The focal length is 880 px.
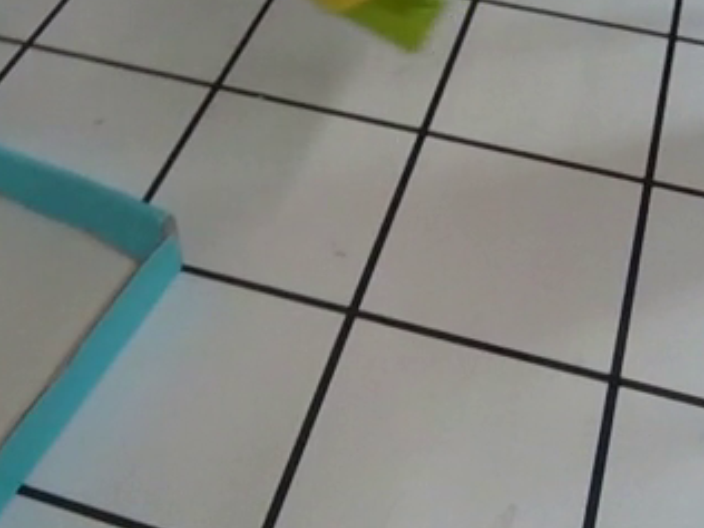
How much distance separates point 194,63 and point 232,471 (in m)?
0.208

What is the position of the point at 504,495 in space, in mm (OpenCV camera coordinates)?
(51, 77, 292)

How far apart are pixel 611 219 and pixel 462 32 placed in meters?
0.131

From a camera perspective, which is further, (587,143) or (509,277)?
(587,143)

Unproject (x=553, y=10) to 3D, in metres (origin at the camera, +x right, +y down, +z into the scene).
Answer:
(0.102, -0.129, 0.440)

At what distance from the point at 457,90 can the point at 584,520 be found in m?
0.206

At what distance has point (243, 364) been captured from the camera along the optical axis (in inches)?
12.81

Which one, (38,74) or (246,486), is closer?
(246,486)

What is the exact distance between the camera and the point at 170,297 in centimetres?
34.4

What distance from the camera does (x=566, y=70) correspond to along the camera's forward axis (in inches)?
16.28

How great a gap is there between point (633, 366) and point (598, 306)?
28 millimetres

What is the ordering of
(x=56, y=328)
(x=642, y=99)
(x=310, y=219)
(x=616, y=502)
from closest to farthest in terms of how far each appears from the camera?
(x=616, y=502), (x=56, y=328), (x=310, y=219), (x=642, y=99)

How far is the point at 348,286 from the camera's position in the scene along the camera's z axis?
344 mm

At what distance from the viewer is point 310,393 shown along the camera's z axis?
318mm

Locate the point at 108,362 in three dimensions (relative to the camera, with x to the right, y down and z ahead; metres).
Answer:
(-0.088, 0.035, 0.324)

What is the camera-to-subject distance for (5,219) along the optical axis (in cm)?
36.9

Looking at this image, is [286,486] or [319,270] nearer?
[286,486]

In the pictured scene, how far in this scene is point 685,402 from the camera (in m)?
0.310

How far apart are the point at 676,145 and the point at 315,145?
160 millimetres

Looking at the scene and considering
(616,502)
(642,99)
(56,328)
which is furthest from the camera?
(642,99)

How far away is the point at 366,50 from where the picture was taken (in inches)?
16.77

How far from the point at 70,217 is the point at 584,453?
0.221 metres

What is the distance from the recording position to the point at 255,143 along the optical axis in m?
0.391
